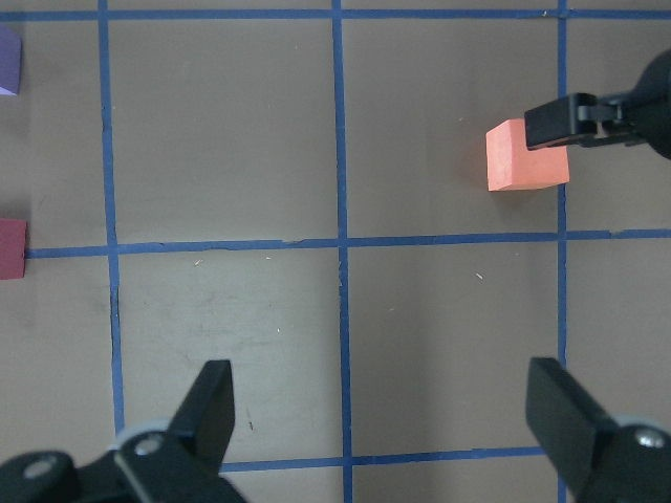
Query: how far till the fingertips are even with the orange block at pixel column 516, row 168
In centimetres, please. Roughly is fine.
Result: 33 centimetres.
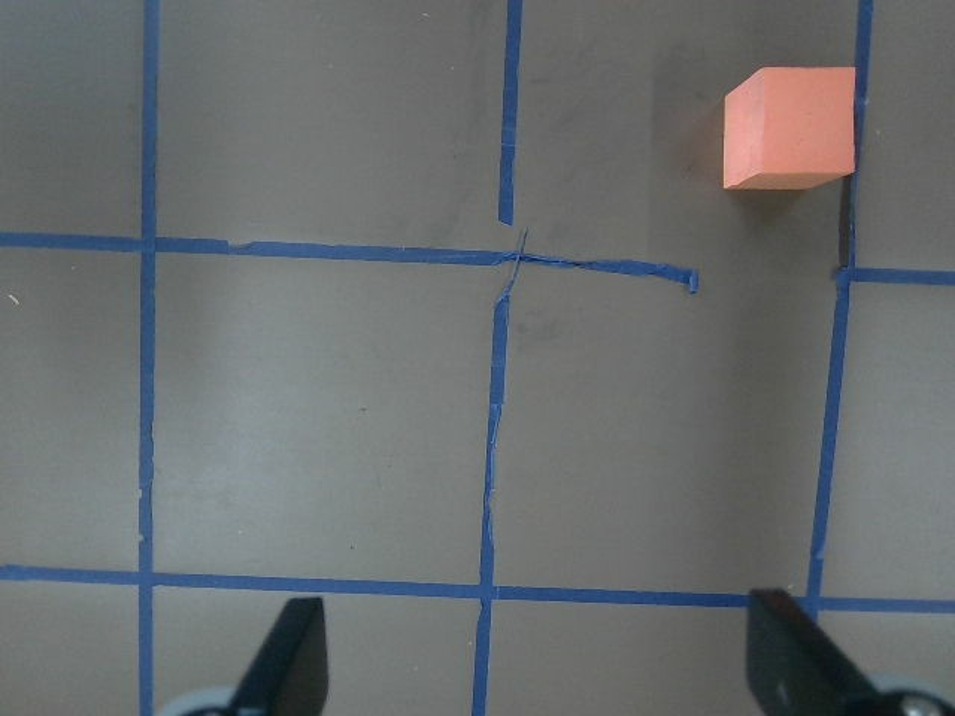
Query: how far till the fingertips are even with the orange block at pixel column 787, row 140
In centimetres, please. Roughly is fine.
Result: 27 centimetres.
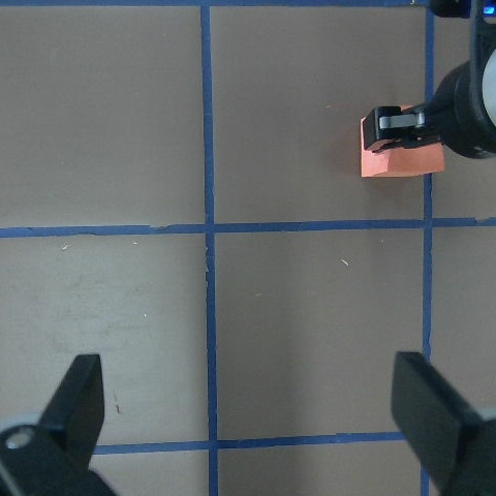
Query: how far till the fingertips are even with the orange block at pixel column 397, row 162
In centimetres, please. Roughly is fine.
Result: 32 centimetres.
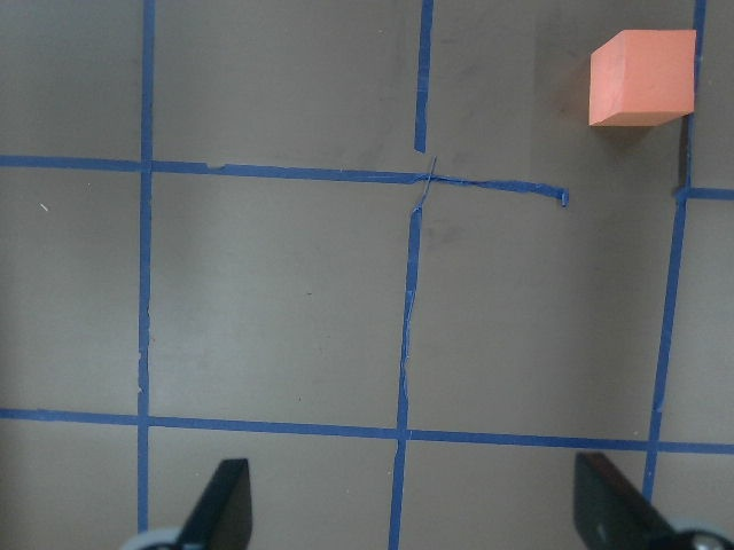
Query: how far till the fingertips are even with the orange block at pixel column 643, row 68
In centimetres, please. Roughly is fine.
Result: 27 centimetres.
